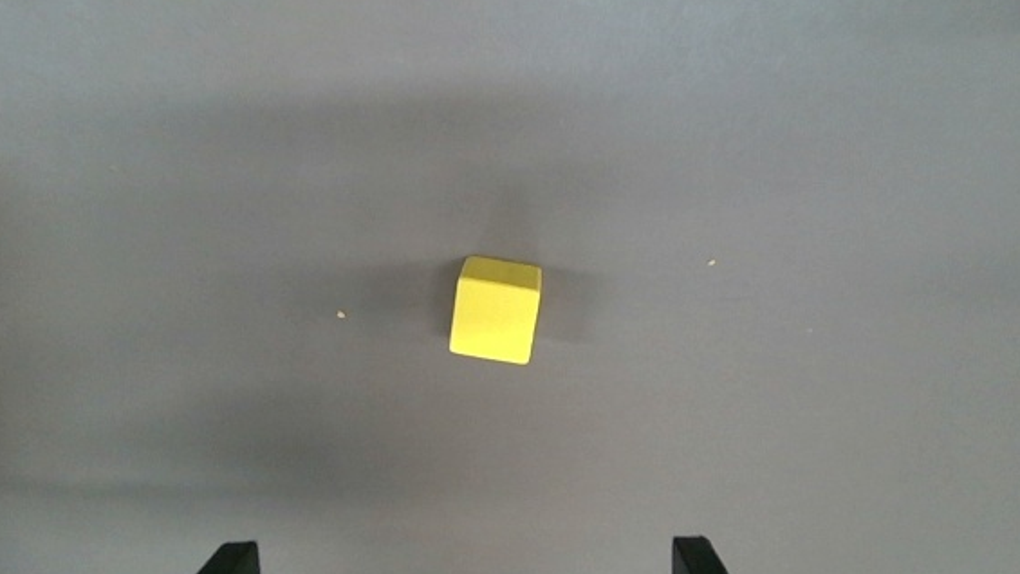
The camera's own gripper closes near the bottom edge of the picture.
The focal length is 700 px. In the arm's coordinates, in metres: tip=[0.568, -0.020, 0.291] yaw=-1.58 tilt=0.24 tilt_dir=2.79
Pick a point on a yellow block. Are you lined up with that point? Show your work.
Yellow block: pixel (499, 293)
Spot straight below the gripper: (529, 234)
Offset right in the picture ≈ -0.015 m
Offset up in the picture ≈ -0.023 m
Picture right, in the arm's axes = (cos(yaw), sin(yaw)) = (cos(-1.58), sin(-1.58)) = (-0.009, -1.000)
Picture up, in the arm's axes = (-sin(yaw), cos(yaw)) = (1.000, -0.009)
Move = offset right * picture right + offset up * picture up = -0.015 * (-0.009, -1.000) + (-0.023) * (1.000, -0.009) = (-0.023, 0.015) m
Goal = tip + move = (0.568, -0.020) + (-0.023, 0.015) = (0.545, -0.005) m
Length of the move = sqrt((-0.023)^2 + 0.015^2) = 0.027 m
Lined up (within 0.02 m)? 0.027 >= 0.02, so no
